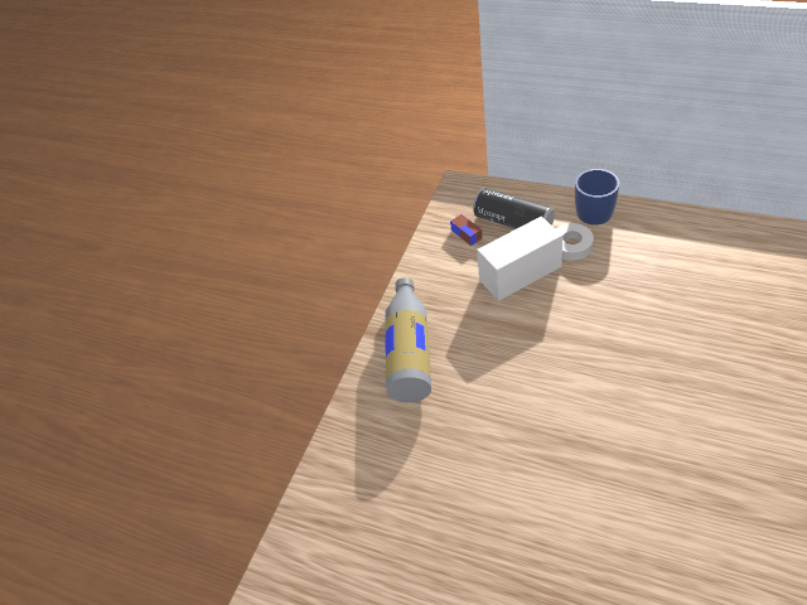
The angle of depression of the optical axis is 49 degrees.
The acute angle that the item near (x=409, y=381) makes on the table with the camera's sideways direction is 88 degrees.
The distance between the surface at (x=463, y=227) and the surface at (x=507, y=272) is 0.160 m.
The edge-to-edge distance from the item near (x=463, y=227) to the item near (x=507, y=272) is 0.074 m.
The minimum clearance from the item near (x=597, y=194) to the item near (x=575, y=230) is 0.021 m.
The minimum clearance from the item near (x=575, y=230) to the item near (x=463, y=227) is 0.118 m.
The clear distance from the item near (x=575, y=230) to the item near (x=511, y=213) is 0.012 m.
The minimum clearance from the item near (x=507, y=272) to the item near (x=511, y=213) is 0.010 m.
